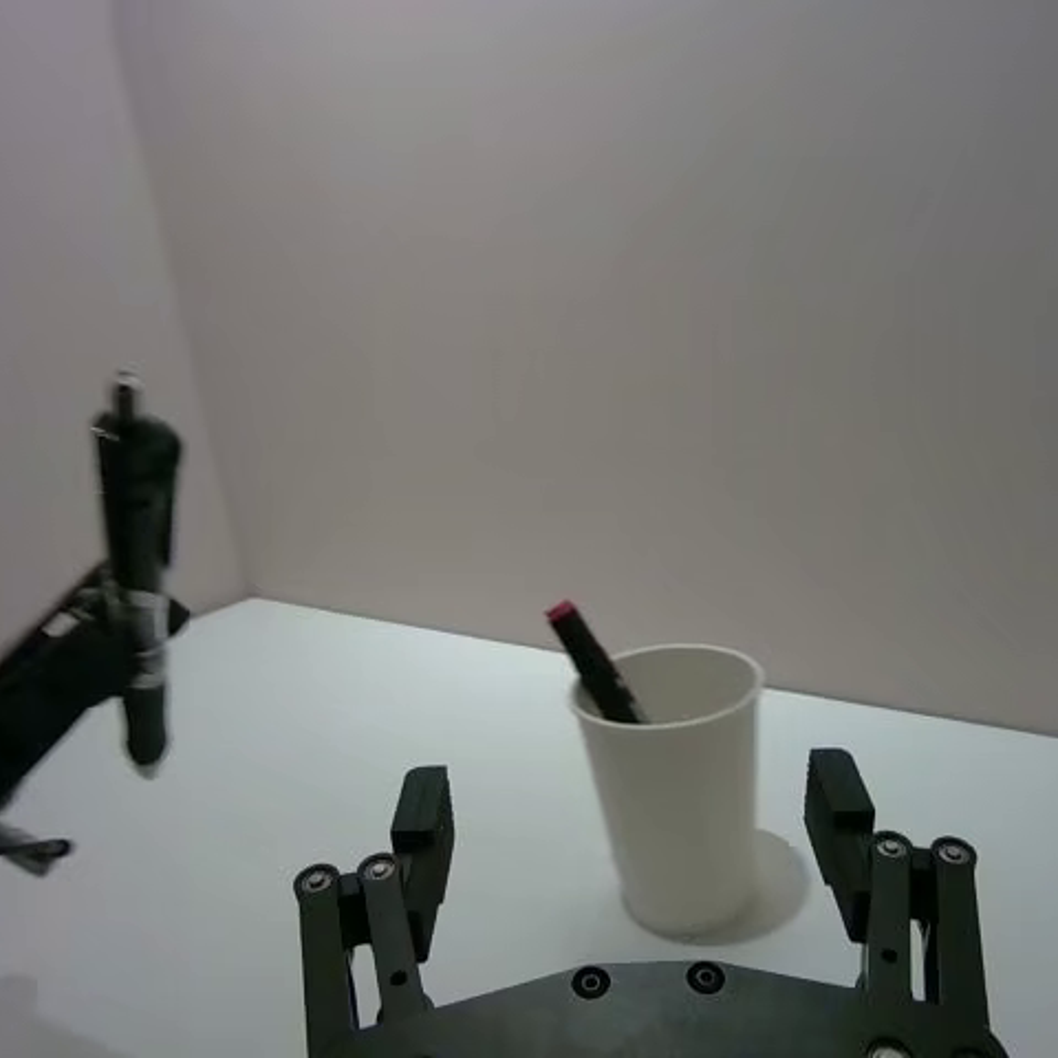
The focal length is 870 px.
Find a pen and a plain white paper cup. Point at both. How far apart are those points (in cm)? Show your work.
Pen: pixel (600, 677), depth ≈ 39.3 cm
Plain white paper cup: pixel (673, 776), depth ≈ 36.0 cm
Gap in the image plane ≈ 4.7 cm
Depth gap = 39.3 - 36.0 = 3.3 cm
Distance = √(gap in the image plane² + depth gap²) = √(4.7² + 3.3²) = 5.7 cm
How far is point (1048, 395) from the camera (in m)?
0.469
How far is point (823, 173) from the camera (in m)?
0.498
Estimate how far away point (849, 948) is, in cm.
38.4
